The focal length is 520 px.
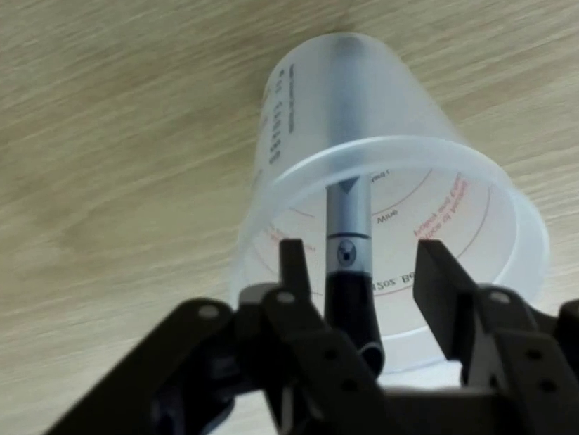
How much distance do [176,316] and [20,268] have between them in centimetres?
21.0

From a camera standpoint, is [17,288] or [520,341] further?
[17,288]

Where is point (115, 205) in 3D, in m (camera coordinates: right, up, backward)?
(-0.089, 0.006, -0.259)

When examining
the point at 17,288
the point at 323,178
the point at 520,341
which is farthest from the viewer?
the point at 17,288

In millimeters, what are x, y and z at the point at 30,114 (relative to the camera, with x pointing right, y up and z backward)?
(-115, 46, -223)

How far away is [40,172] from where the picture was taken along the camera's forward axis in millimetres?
243

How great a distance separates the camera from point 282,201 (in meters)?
0.141

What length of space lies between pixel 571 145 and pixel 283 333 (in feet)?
0.690

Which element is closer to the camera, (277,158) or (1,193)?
(277,158)

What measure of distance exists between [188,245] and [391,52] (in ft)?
0.476

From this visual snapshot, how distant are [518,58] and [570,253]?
0.138 meters

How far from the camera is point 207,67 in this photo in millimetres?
215

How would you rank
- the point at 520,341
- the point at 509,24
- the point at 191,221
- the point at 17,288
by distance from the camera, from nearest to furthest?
the point at 520,341
the point at 509,24
the point at 191,221
the point at 17,288

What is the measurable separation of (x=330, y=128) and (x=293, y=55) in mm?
71

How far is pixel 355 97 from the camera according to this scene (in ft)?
0.529

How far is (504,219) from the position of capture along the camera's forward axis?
163 mm

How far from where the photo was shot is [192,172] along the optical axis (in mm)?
249

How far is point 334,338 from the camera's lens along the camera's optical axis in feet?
0.336

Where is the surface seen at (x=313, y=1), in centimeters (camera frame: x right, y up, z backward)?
(0.9, 8.4, -20.1)

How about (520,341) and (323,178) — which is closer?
(520,341)

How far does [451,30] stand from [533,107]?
0.192 feet

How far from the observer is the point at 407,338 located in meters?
0.186

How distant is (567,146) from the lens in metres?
0.256
